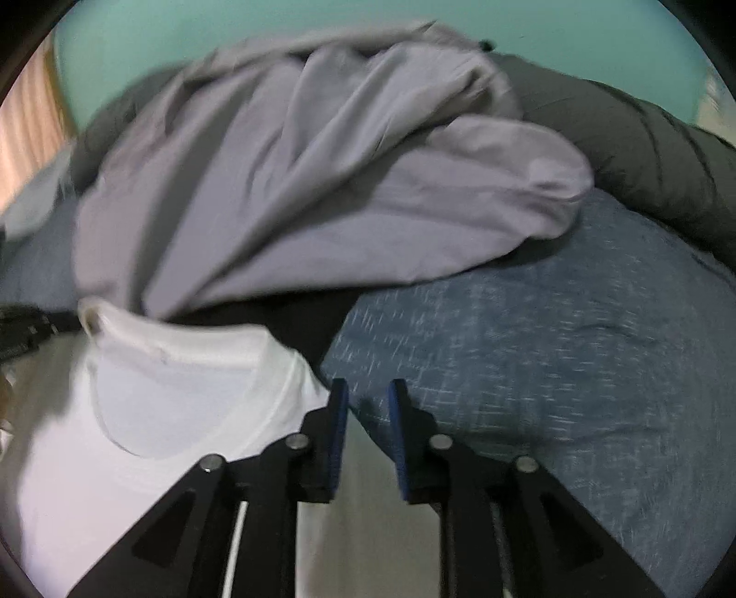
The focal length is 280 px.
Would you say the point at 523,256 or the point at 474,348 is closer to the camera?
the point at 474,348

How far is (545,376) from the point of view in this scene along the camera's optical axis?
13.7 centimetres

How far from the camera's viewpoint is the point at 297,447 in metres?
0.074

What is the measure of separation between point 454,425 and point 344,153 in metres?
0.167

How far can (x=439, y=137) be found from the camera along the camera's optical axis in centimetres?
16.2

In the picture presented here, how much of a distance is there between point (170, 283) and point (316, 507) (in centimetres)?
15.5

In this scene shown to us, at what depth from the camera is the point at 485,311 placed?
164mm

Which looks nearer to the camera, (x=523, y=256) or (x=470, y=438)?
(x=470, y=438)

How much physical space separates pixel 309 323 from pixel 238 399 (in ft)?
0.193

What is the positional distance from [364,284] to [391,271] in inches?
0.75

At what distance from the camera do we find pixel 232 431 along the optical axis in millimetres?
111

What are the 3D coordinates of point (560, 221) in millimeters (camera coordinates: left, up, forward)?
(-140, 69, 164)

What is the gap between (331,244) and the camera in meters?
0.170

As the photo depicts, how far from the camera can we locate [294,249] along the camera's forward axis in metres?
0.164

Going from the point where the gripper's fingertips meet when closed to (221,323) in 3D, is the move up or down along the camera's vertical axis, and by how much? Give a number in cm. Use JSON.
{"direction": "up", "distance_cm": 3.2}

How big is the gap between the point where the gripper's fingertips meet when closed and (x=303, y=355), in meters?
0.042

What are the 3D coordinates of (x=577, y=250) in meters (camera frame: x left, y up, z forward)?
(-0.189, 0.059, 0.201)

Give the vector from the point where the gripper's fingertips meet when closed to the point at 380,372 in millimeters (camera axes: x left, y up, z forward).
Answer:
(-5, 7, 16)

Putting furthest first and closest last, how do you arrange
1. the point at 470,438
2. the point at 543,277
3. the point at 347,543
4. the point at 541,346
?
the point at 543,277 → the point at 541,346 → the point at 470,438 → the point at 347,543

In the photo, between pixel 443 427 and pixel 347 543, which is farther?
pixel 443 427

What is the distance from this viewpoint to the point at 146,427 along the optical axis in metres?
0.115

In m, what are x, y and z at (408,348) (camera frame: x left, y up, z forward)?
(-0.022, -0.018, 0.153)

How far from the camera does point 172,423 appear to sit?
11.9 cm

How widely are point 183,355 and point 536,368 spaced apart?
20.6 centimetres

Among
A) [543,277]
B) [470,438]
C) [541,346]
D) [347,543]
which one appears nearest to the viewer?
[347,543]

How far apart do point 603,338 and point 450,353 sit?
12.2cm

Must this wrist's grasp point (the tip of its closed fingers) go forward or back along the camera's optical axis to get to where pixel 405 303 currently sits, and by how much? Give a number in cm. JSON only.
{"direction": "forward", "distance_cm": 4.1}
